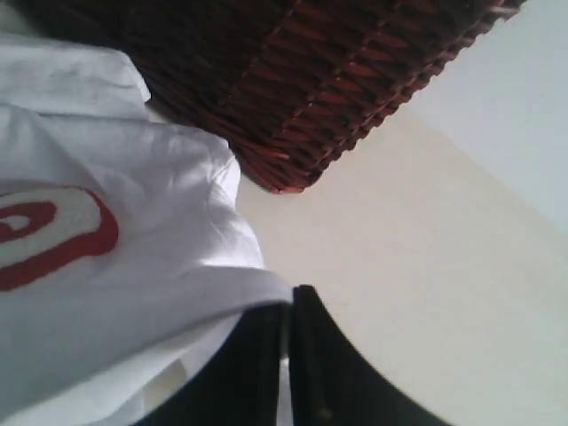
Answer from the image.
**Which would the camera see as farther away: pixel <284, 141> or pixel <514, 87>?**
pixel <514, 87>

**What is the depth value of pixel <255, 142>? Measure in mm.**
338mm

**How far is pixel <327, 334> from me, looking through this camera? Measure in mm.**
89mm

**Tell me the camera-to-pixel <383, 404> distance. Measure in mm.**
66mm

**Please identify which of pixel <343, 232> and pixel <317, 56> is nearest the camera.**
pixel <317, 56>

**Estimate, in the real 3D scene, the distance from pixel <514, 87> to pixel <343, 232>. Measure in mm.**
261mm

